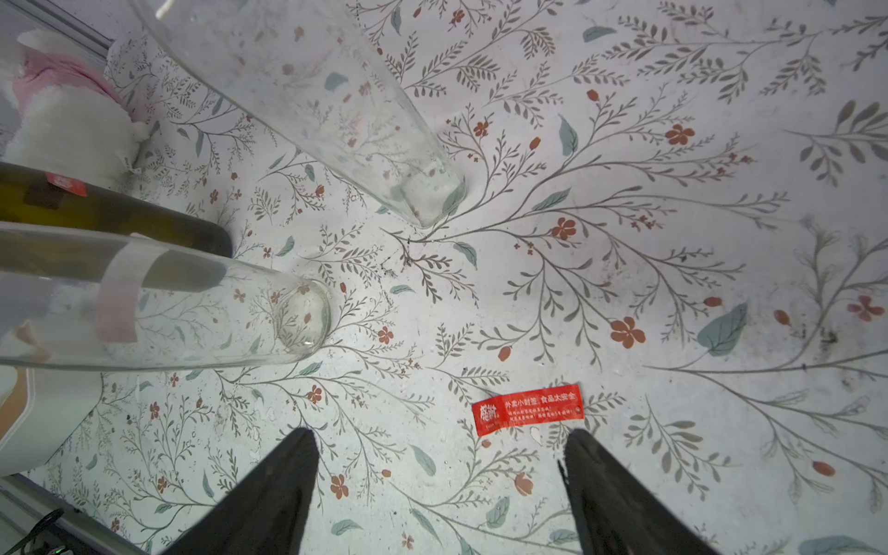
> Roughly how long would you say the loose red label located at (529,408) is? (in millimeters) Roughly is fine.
73 millimeters.
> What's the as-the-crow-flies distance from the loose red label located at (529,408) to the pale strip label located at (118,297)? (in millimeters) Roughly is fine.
252 millimeters.
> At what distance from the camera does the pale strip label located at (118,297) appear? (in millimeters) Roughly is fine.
165 millimeters.
